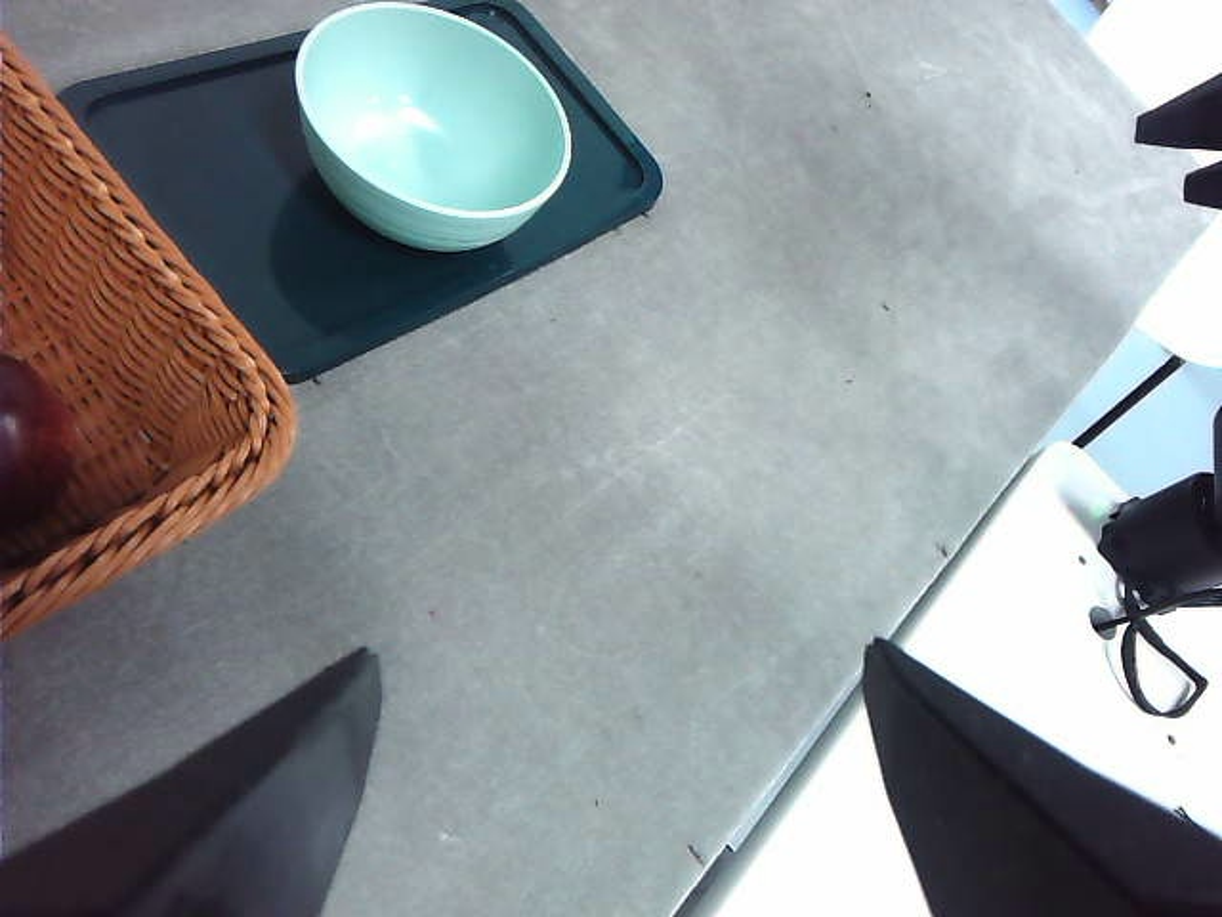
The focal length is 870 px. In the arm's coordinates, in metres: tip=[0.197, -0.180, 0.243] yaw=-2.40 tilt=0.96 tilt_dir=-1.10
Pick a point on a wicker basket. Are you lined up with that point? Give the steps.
Wicker basket: at (180, 402)
Spot straight below the gripper: (403, 866)
Error right in the image ≈ -0.102 m
Error up in the image ≈ 0.141 m
Image right, in the arm's axes = (cos(yaw), sin(yaw)) = (cos(-2.40), sin(-2.40)) = (-0.737, -0.675)
Image up, in the arm's axes = (-sin(yaw), cos(yaw)) = (0.675, -0.737)
Move = error right × image right + error up × image up = -0.102 × (-0.737, -0.675) + 0.141 × (0.675, -0.737) = (0.170, -0.035) m
Goal = tip + move = (0.197, -0.180) + (0.170, -0.035) = (0.367, -0.215) m
Distance to move = √(0.170² + (-0.035)²) = 0.174 m
Lined up (within 0.02 m)? 0.174 ≥ 0.02, so no
